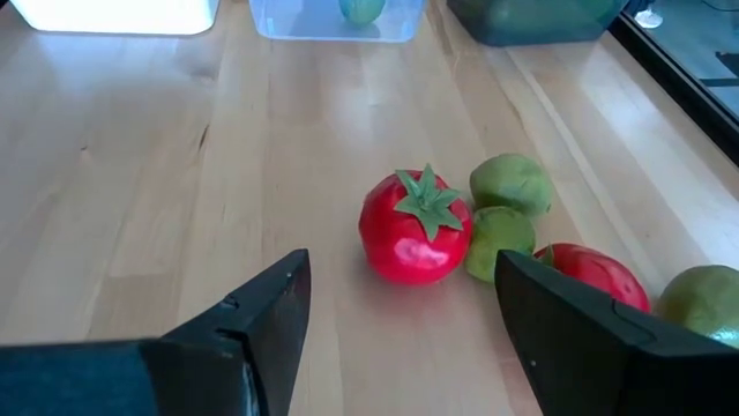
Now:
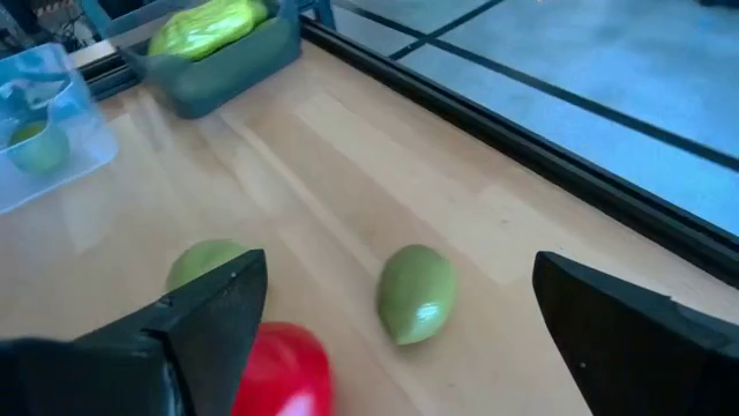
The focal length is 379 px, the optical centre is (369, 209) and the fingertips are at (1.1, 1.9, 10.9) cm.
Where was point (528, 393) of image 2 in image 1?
out of view
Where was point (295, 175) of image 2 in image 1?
[576, 142]
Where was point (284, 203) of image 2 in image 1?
[563, 160]
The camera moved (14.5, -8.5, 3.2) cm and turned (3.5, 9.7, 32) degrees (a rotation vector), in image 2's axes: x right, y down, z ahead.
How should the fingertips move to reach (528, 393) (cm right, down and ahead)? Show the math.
Match in image 1: out of view, so can't triangulate
Estimated depth ≈ 20.9 cm
Right of the camera ≈ 8.8 cm
Down from the camera ≈ 10.3 cm
From the fingertips = (right, down, depth) - fingertips = (8.8, 10.3, 20.9) - (1.1, 1.9, 10.9) = (7.7, 8.4, 10.0) cm
Between the fingers? no
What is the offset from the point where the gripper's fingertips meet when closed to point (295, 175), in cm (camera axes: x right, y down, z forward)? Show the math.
Match in image 1: (576, 142)
Lens distortion: small
With the camera's turn undone = (576, 142) rotated by (-3.5, -9.7, -32) degrees = (446, 93)
Disparity in x = 446 - 295 = 151 px
Pixels from centre = 446 - 369 = 77 px
Depth = (focal length * move right - pixels from centre * move ahead) / disparity = (379 * 14.5 - 77 * 3.2) / 151 = (5495.5 - 246.4) / 151 = 5249.1 / 151 = 34.8 cm
Right of the camera = (x - centre x) * depth / focal length = (295 - 369) * 34.8 / 379 = -6.8 cm
Down from the camera = (y - centre y) * depth / focal length = (175 - 209) * 34.8 / 379 = -3.1 cm
From the fingertips = (right, down, depth) - fingertips = (-6.8, -3.1, 34.8) - (1.1, 1.9, 10.9) = (-7.9, -5.0, 23.9) cm
Between the fingers? no
